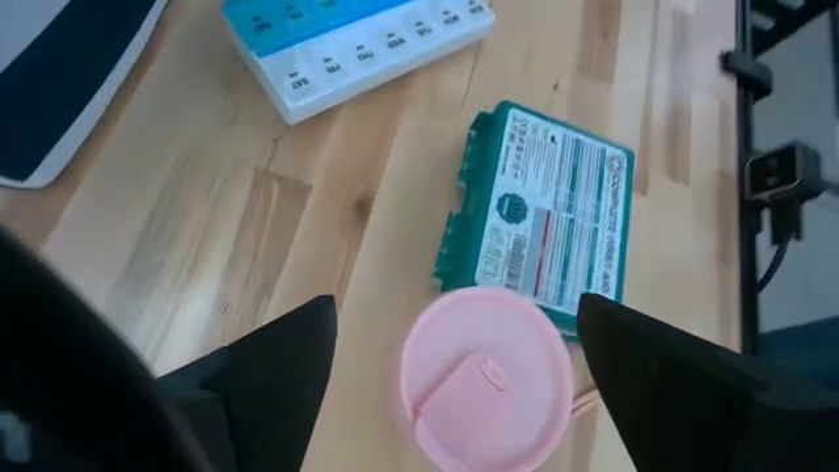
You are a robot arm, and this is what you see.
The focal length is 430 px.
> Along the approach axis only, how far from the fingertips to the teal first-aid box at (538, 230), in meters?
Still 0.164 m.
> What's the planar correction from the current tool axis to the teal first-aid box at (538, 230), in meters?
Aligning the claw with the teal first-aid box at (538, 230) in the end effector's frame takes 0.064 m right and 0.032 m down.
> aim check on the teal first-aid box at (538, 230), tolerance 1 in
no
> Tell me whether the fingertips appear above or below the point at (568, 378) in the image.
The fingertips appear above the point at (568, 378) in the image.
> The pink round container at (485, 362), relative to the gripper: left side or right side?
Right, that's it.
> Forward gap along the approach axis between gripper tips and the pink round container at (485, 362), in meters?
About 0.076 m along the axis.
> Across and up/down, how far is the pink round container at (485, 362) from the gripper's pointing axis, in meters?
The gripper should go 0.020 m right and 0.070 m down.
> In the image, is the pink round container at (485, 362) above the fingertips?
No.
